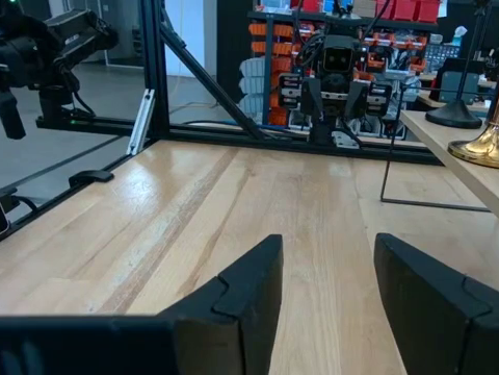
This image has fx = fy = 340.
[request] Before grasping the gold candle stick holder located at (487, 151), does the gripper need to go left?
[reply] No.
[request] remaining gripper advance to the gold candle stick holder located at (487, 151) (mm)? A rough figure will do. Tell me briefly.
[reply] Looks like 182 millimeters.
